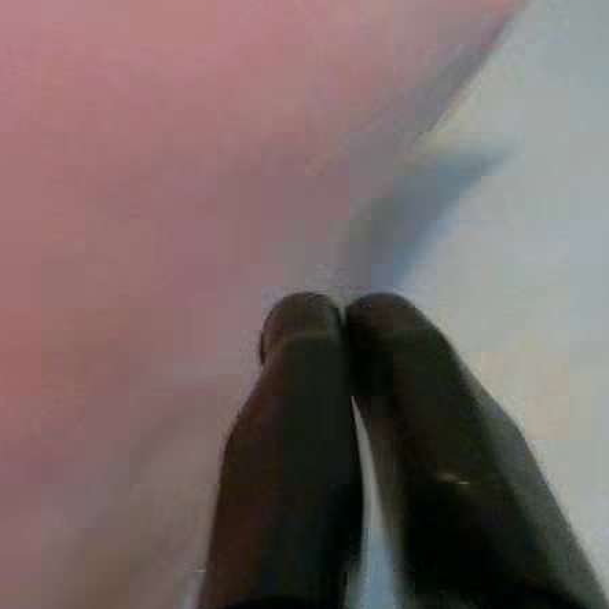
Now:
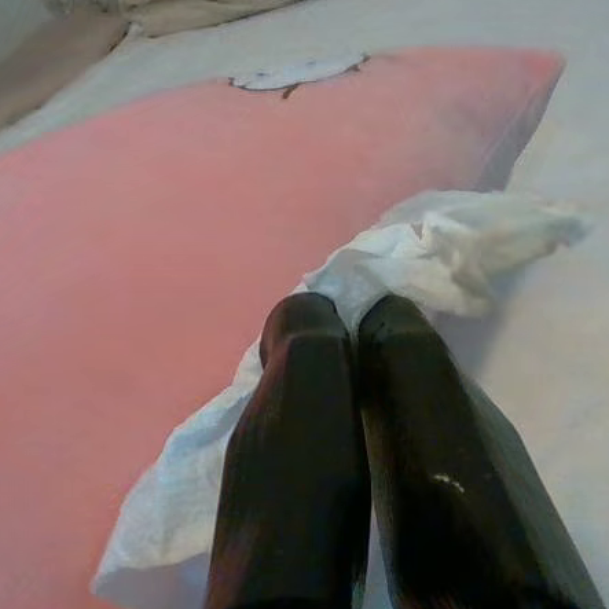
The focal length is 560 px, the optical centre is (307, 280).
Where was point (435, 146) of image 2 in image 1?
[422, 16]
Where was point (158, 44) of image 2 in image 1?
out of view
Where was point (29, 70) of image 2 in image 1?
out of view
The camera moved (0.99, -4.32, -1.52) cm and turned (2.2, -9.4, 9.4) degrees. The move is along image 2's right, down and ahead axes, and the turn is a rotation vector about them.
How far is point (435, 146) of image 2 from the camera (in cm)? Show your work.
In image 1: (422, 16)
Lens distortion: small
Corrected for the turn = (422, 16) rotated by (-2.2, 9.4, -9.4) degrees = (473, 8)
Shift in y = 8 - 146 = -138 px
Pixels from centre = 8 - 280 = -272 px
Depth = (focal length * move down - pixels from centre * move ahead) / shift = (560 * (-4.32) - (-272) * (-1.52)) / (-138) = (-2419.2 - 413.44) / (-138) = -2832.64 / (-138) = 20.5 cm
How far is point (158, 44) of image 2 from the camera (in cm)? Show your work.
In image 1: out of view, so can't triangulate
Depth by eye ≈ 93.5 cm
